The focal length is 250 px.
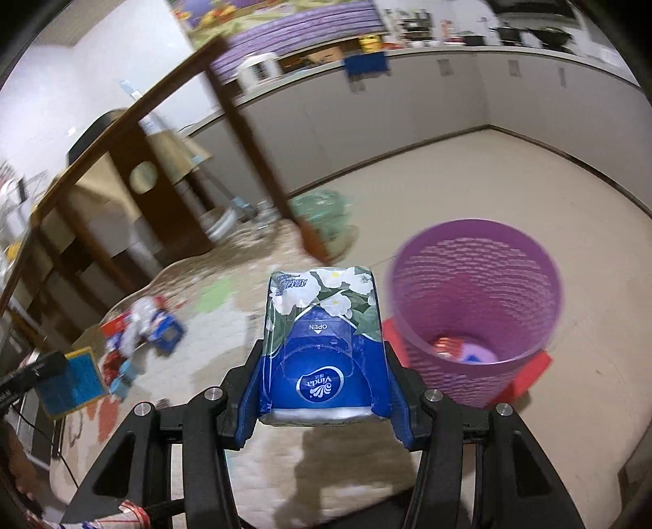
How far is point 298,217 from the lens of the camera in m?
0.419

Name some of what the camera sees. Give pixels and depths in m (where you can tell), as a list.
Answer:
- purple mesh waste basket [477,301]
- green bag [326,220]: 0.886 m
- blue Vinda tissue pack [322,346]: 0.094 m

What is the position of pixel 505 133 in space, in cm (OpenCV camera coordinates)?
(153.5, -122.0, 137.1)

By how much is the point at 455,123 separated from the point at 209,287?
205.3cm

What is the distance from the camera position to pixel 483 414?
6.4 cm

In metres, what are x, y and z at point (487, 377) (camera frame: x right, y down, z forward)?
(0.147, 0.086, 0.173)

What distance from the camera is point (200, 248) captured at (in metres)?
0.409

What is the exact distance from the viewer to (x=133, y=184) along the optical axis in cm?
31.2

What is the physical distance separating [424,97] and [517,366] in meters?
1.868

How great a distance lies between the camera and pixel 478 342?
0.391m

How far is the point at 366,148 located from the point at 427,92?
0.664m

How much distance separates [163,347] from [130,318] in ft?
0.300

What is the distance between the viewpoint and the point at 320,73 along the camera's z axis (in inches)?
43.79

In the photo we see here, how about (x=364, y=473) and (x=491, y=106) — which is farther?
(x=491, y=106)

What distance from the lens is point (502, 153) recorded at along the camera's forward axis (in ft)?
3.870

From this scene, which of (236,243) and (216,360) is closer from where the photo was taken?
(216,360)

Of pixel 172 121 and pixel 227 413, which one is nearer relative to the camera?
pixel 227 413

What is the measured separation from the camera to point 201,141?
1.219 m
